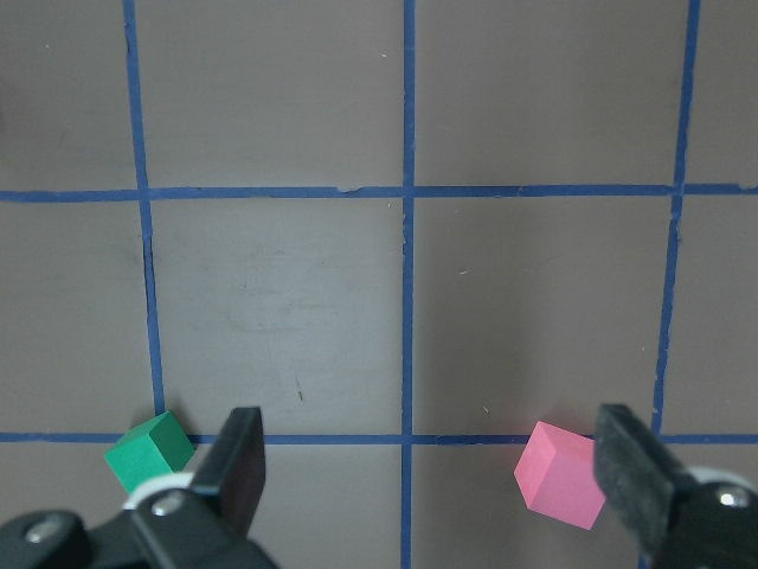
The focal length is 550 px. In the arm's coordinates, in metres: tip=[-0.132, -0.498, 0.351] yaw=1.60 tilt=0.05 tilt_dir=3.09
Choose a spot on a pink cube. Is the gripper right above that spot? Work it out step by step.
Pink cube: pixel (553, 468)
Spot straight below the gripper: (408, 264)
Error right in the image ~ 0.120 m
Error up in the image ~ -0.168 m
Image right, in the arm's axes = (cos(yaw), sin(yaw)) = (cos(1.60), sin(1.60)) = (-0.029, 1.000)
Image up, in the arm's axes = (-sin(yaw), cos(yaw)) = (-1.000, -0.029)
Move = error right * image right + error up * image up = 0.120 * (-0.029, 1.000) + (-0.168) * (-1.000, -0.029) = (0.165, 0.125) m
Target = tip + move = (-0.132, -0.498) + (0.165, 0.125) = (0.033, -0.373) m
Distance to move = sqrt(0.165**2 + 0.125**2) = 0.207 m
Lined up (within 0.02 m)? 0.207 >= 0.02, so no
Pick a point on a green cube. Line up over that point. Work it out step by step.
Green cube: pixel (156, 447)
Spot straight below the gripper: (408, 264)
Error right in the image ~ -0.221 m
Error up in the image ~ -0.151 m
Image right, in the arm's axes = (cos(yaw), sin(yaw)) = (cos(1.60), sin(1.60)) = (-0.029, 1.000)
Image up, in the arm's axes = (-sin(yaw), cos(yaw)) = (-1.000, -0.029)
Move = error right * image right + error up * image up = -0.221 * (-0.029, 1.000) + (-0.151) * (-1.000, -0.029) = (0.157, -0.217) m
Target = tip + move = (-0.132, -0.498) + (0.157, -0.217) = (0.025, -0.715) m
Distance to move = sqrt(0.157**2 + (-0.217)**2) = 0.268 m
Lined up to begin with (within 0.02 m)? 0.268 >= 0.02, so no
